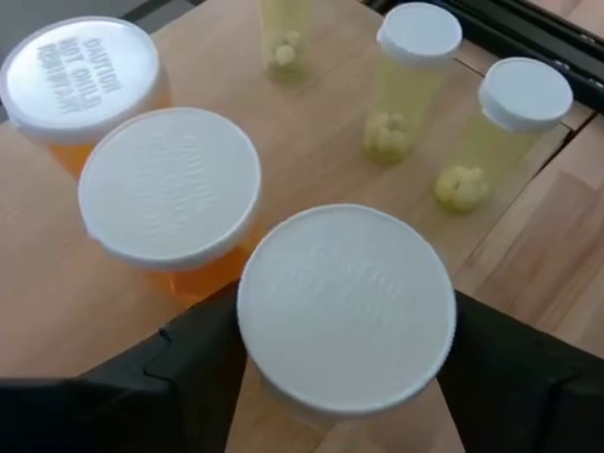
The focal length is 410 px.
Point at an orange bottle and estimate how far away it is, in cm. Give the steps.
Position in the image: (345, 308)
Endpoints: (249, 261), (445, 359)
Span in the image = √((445 - 249)² + (359 - 261)²) = 219 px
Actual span ≈ 4.4 cm
Depth = focal length · actual span / span in the image = 410 · 4.4 / 219 = 8.2 cm
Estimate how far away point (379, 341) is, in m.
0.079
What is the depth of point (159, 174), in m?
0.098
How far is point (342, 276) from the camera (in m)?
0.085
